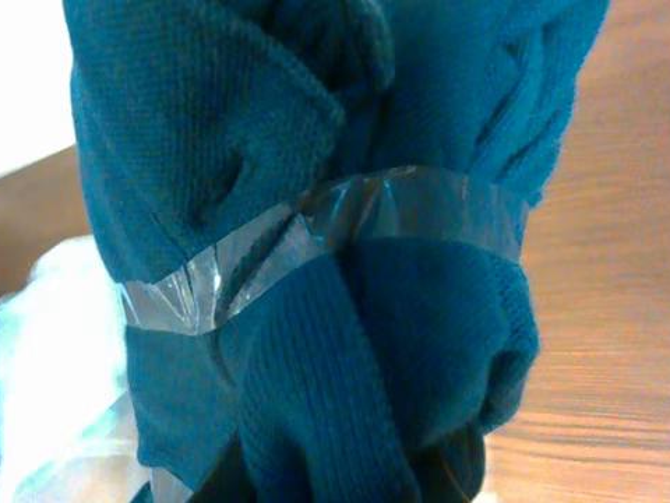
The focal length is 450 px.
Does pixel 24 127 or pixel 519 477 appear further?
pixel 24 127

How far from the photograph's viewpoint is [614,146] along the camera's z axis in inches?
13.41

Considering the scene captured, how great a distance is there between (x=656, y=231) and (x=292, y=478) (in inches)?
13.27

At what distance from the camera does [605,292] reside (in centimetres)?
32.0

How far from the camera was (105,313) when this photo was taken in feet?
1.734

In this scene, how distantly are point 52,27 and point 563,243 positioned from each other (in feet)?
1.808

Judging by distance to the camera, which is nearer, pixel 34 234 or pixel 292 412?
pixel 292 412

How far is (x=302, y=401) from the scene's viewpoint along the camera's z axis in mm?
65

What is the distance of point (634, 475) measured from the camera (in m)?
0.287

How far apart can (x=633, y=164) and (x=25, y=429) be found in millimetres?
659

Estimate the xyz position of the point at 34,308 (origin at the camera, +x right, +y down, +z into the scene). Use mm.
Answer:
(-395, 74, 564)

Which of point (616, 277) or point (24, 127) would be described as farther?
point (24, 127)

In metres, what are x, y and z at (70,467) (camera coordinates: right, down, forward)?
(-0.311, 0.254, 0.508)

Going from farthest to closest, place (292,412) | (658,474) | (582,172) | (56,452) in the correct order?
1. (56,452)
2. (582,172)
3. (658,474)
4. (292,412)

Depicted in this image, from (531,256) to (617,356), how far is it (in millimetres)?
85

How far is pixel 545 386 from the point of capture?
1.052 ft

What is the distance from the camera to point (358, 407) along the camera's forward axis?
0.064m

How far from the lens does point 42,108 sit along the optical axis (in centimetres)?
61.7

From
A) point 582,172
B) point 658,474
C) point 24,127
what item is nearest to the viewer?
point 658,474

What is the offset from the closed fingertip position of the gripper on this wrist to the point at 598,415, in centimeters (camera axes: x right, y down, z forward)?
(17.6, 7.1, 20.8)

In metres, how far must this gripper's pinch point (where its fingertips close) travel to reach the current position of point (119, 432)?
0.487

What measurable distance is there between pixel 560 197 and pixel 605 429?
16.1 cm

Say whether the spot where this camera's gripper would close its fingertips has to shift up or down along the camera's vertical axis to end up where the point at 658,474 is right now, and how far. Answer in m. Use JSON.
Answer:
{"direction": "down", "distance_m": 0.098}

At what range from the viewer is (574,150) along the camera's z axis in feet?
1.157

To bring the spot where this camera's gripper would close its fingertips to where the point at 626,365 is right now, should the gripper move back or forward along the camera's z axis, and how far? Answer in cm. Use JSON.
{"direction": "forward", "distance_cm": 20.8}

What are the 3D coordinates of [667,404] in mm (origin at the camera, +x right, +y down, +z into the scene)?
(202, 93, 289)
